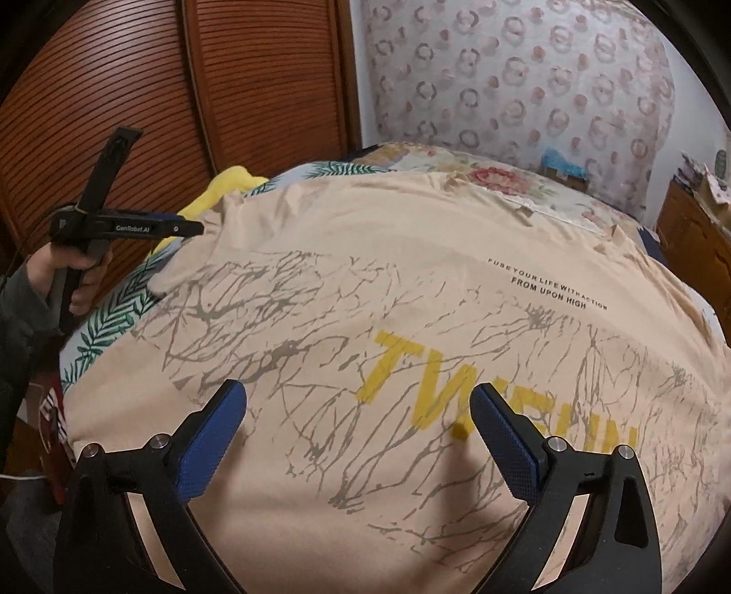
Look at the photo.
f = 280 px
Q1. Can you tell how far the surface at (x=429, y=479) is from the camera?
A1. 10.6 cm

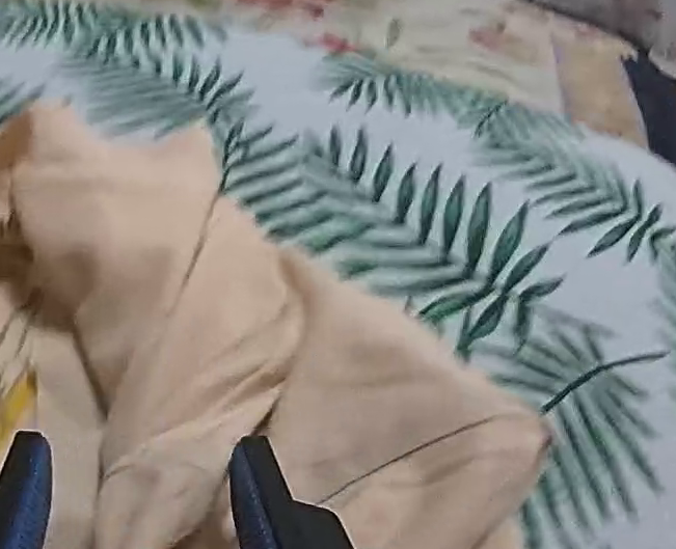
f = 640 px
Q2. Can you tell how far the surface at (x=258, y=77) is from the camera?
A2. 29.9 cm

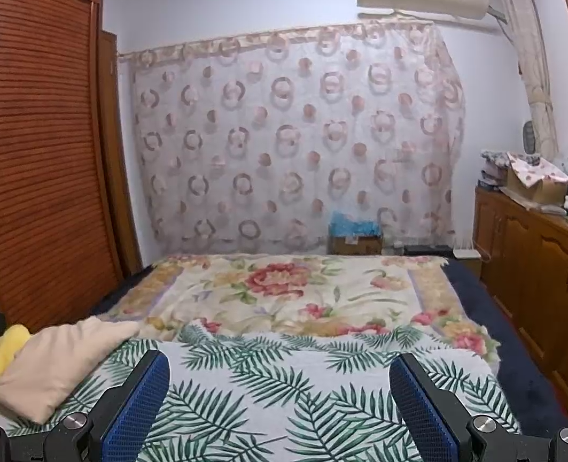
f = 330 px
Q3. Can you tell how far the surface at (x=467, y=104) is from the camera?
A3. 184.8 cm

